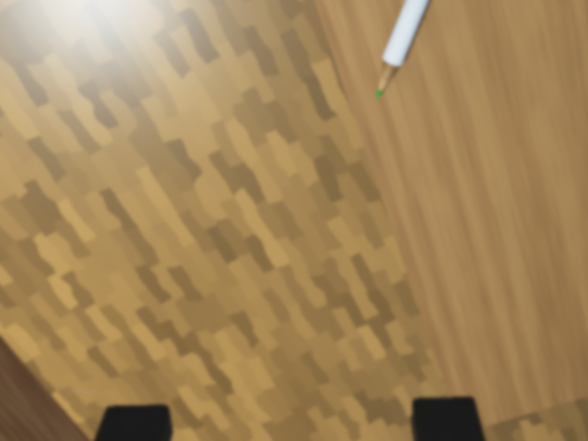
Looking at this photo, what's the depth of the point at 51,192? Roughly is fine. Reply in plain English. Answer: The camera is 404 mm from the point at 51,192.
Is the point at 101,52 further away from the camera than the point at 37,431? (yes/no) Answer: No.
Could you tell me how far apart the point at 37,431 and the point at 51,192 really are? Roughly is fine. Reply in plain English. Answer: 447 mm
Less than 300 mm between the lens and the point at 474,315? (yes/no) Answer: No.
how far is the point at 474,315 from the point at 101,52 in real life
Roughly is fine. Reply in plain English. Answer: 274 mm
